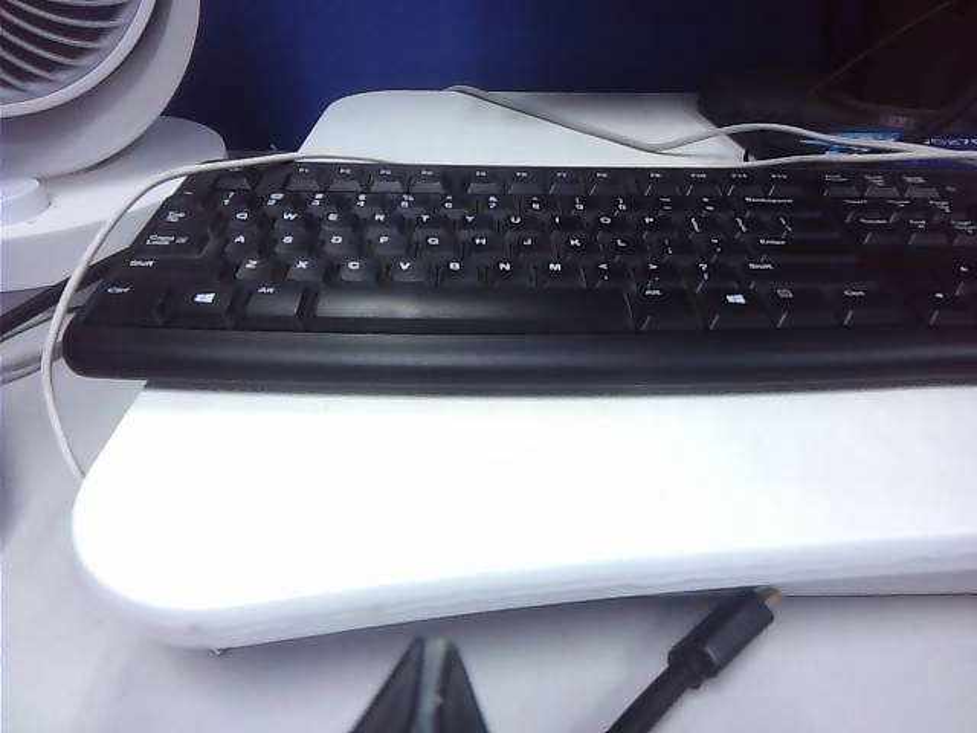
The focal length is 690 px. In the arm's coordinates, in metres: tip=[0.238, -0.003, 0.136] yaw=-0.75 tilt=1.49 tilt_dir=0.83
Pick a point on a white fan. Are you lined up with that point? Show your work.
White fan: at (77, 92)
Where the gripper would land if lowered straight down: below the image
Gap right in the image ≈ -0.221 m
Gap up in the image ≈ 0.330 m
Image right, in the arm's axes = (cos(yaw), sin(yaw)) = (cos(-0.75), sin(-0.75)) = (0.732, -0.682)
Image up, in the arm's axes = (-sin(yaw), cos(yaw)) = (0.682, 0.732)
Move = gap right × image right + gap up × image up = -0.221 × (0.732, -0.682) + 0.330 × (0.682, 0.732) = (0.063, 0.392) m
New position = tip + move = (0.238, -0.003) + (0.063, 0.392) = (0.301, 0.389) m
Distance to move = √(0.063² + 0.392²) = 0.397 m
Lined up (within 0.02 m)? 0.397 ≥ 0.02, so no
